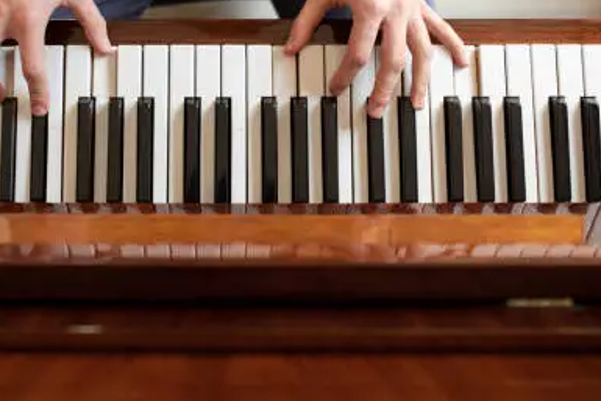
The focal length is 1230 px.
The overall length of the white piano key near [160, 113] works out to 14.8 cm.
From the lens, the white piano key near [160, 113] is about 114.2 cm away.
